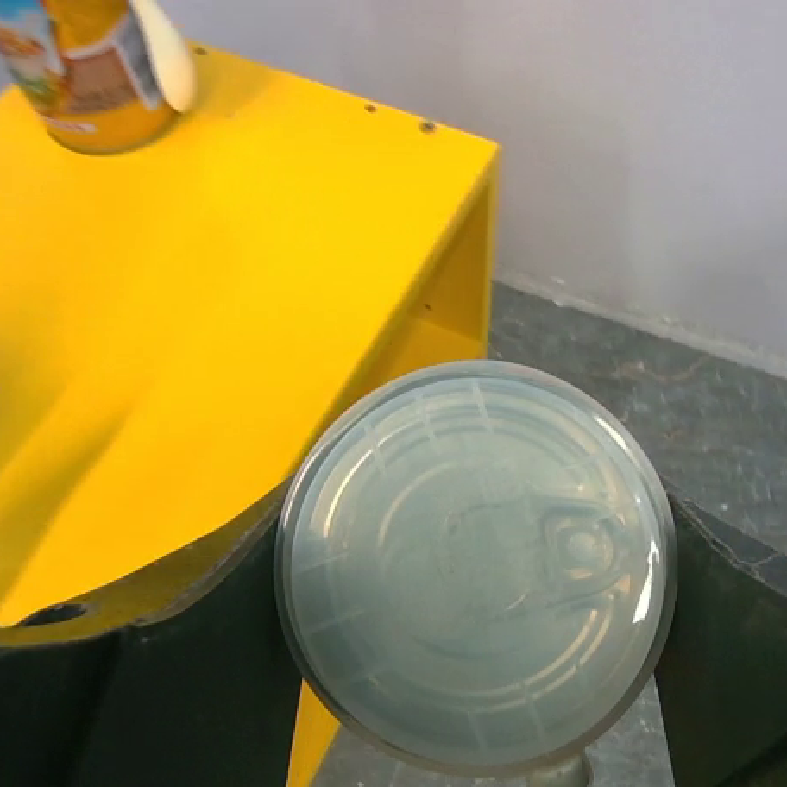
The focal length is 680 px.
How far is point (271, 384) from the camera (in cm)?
26.1
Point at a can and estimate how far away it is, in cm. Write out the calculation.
Position in the image: (76, 56)
Endpoints: (22, 90), (138, 29)
Size in pixels = √((138 − 22)² + (90 − 29)²) = 131 px
Real size ≈ 5.7 cm
Distance from the camera = focal length × real size ÷ size in pixels = 680 × 5.7 ÷ 131 = 29.6 cm
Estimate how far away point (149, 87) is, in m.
0.30
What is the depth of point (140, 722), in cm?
6.4
